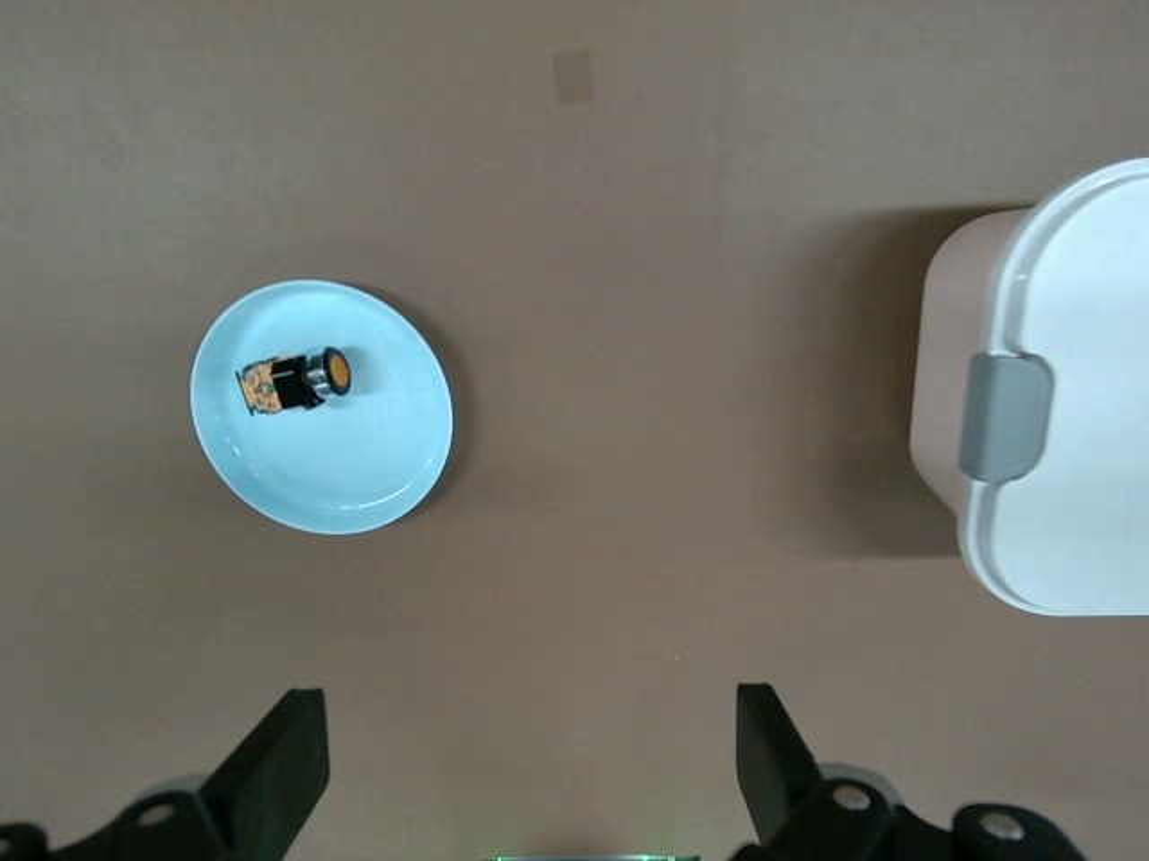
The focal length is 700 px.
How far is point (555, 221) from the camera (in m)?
0.47
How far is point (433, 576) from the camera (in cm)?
55.0
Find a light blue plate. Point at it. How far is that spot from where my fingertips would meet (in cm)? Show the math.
Where the fingertips would meet: pixel (536, 701), depth ≈ 16.4 cm
Light blue plate: pixel (342, 467), depth ≈ 52.0 cm
Ahead = object depth − fingertip depth = 52.0 − 16.4 = 35.6 cm
Right of the fingertips ≈ -16.8 cm
Down from the fingertips ≈ -4.1 cm
Straight-line distance = √(ahead² + right² + down²) = √(35.6² + (-16.8)² + (-4.1)²) = 39.6 cm
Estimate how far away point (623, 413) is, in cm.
50.6
